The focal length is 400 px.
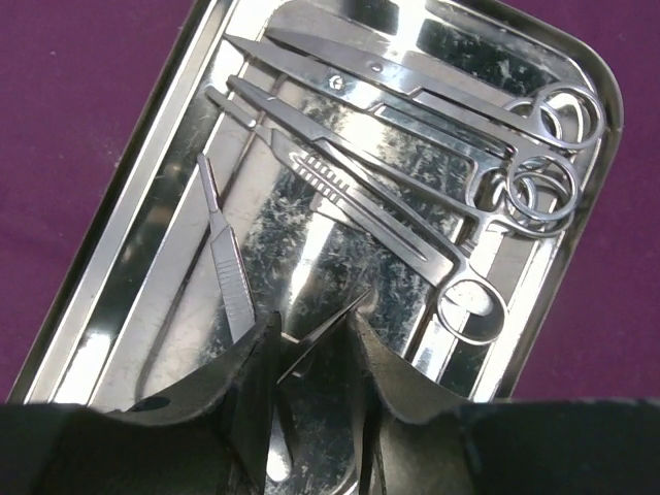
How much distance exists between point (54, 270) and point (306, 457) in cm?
12.1

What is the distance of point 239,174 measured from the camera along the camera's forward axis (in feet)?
0.51

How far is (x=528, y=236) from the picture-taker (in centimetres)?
15.4

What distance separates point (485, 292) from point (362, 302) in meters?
0.05

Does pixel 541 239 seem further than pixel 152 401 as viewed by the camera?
Yes

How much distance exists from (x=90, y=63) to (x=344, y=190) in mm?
111

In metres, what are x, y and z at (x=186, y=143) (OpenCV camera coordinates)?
(-0.058, -0.041, 0.155)

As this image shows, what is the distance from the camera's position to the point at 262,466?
0.339 feet

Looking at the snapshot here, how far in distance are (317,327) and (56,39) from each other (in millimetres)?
151

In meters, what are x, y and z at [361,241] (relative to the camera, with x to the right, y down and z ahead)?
(0.009, -0.003, 0.155)

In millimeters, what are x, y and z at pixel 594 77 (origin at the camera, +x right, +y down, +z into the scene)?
(101, -68, 155)

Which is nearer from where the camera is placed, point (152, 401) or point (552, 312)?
point (152, 401)

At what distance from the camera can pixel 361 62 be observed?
0.15 m

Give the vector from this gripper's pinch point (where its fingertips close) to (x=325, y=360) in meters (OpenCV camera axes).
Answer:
(0.004, 0.017, 0.005)

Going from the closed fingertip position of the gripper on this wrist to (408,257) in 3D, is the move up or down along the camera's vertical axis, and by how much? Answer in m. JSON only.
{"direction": "up", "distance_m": 0.022}

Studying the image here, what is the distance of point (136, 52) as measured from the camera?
15.6 centimetres

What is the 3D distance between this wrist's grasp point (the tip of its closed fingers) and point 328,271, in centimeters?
1.8

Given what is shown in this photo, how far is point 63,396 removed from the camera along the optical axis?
151 millimetres

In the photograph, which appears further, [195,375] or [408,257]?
[408,257]

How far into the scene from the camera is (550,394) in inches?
6.11

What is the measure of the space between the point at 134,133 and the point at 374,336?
11.6cm

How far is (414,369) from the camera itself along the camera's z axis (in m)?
0.09

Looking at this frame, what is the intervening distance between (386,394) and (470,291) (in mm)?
90

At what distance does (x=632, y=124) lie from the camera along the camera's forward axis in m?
0.16

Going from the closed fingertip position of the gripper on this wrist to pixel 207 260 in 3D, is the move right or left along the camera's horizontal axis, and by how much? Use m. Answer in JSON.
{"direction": "left", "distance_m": 0.041}
